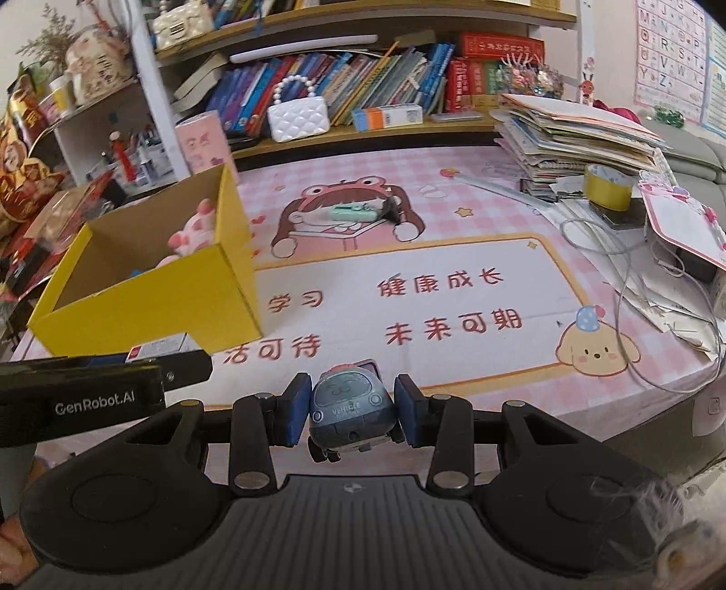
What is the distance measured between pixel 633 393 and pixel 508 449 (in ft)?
0.901

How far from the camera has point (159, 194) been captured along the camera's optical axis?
1.304 feet

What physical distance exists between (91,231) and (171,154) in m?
0.360

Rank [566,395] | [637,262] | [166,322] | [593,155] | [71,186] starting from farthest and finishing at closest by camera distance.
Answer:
[71,186]
[593,155]
[637,262]
[166,322]
[566,395]

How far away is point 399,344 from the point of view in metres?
0.310

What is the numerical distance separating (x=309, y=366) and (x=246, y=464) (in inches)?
9.64

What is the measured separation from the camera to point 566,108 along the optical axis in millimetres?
452

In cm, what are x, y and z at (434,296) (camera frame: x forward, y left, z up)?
(34.7, -8.8, 0.6)

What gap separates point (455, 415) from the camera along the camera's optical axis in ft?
0.279

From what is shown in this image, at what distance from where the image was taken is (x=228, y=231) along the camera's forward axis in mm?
302

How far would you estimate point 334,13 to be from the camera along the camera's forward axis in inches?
20.30

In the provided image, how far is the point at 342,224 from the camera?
0.470 m

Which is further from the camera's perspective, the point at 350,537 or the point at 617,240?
the point at 617,240

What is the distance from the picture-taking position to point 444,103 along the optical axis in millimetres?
673

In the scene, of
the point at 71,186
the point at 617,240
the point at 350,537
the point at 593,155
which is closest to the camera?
the point at 350,537

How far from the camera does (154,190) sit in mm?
776

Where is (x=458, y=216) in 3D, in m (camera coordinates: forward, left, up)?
(0.450, -0.151, 0.119)

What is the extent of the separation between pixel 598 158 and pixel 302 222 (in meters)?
0.507

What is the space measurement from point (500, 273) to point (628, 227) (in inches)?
9.92

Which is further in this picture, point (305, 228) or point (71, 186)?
point (71, 186)

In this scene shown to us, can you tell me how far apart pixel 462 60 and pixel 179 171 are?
715mm

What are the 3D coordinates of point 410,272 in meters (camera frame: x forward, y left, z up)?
(0.379, -0.068, 0.033)

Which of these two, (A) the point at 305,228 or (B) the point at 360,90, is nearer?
(A) the point at 305,228
